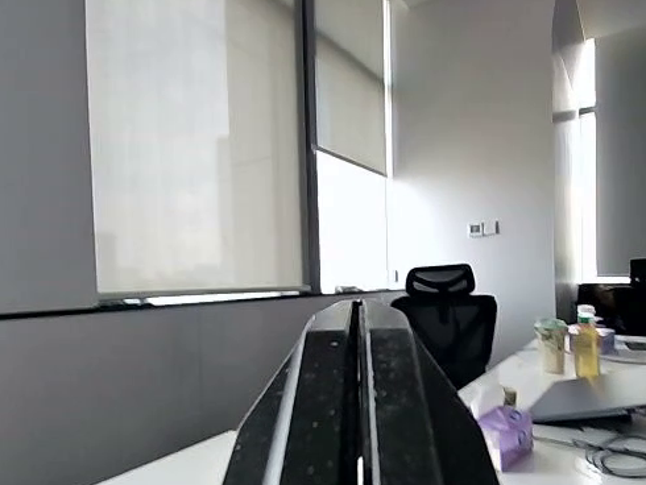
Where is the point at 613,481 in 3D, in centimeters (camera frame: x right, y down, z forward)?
(40.2, 33.0, 49.9)

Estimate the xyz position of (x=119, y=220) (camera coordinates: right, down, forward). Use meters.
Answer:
(-0.645, -0.064, 1.335)

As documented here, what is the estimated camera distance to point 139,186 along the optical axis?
4.566 ft

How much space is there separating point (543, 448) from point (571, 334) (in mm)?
573

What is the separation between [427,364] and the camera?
0.214 ft

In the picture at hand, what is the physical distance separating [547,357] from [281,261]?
1188mm

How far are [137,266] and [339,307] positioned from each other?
1423mm

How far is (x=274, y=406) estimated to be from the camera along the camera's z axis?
60mm

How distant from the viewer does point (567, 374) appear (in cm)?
102.9

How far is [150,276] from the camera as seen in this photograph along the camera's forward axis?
140.4cm

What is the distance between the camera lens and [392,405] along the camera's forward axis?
58 millimetres

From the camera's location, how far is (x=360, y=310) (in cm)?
8.8

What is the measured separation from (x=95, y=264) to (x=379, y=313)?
125.2 centimetres

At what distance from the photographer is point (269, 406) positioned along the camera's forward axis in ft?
0.20

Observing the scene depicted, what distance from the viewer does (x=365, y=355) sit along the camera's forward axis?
0.07 metres

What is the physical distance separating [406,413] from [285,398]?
0.062 feet

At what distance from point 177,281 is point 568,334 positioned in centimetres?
129.2

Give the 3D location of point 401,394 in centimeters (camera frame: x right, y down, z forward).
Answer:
(1.2, 2.4, 5.9)
